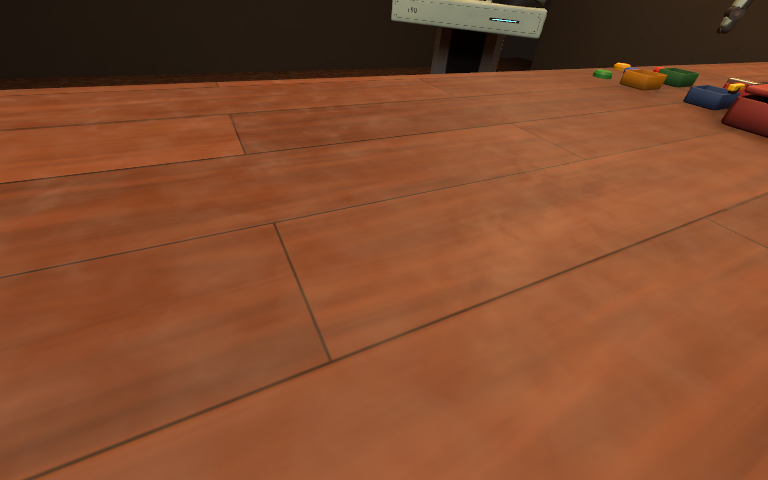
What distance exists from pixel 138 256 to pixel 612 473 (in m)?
0.282

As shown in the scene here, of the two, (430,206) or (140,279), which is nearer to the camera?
(140,279)

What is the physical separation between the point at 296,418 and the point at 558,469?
0.113 meters

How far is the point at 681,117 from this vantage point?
590 mm

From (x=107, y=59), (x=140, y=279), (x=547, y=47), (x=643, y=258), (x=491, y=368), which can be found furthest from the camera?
(x=547, y=47)

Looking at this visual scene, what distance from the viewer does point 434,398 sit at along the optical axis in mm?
160

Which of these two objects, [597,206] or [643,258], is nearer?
[643,258]

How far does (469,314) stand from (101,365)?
0.192 metres

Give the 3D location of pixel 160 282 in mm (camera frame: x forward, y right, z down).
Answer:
(203, -136, 26)

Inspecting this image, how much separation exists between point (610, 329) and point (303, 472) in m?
0.185

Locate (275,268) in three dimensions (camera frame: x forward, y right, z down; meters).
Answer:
(0.220, -0.071, 0.019)

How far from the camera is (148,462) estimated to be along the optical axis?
0.430 feet

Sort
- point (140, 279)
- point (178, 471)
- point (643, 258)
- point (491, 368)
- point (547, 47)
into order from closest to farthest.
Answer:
point (178, 471), point (491, 368), point (140, 279), point (643, 258), point (547, 47)

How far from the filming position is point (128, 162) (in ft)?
1.037

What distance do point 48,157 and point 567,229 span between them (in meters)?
0.473

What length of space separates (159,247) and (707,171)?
57.9 centimetres

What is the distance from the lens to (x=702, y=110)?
641 mm

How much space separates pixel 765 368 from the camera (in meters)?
0.188

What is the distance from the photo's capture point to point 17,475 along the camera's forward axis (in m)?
0.125

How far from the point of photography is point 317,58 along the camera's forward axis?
3.975 meters

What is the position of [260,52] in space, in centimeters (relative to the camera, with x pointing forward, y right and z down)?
(368.1, -135.7, -206.1)

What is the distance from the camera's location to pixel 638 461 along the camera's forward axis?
0.475 ft
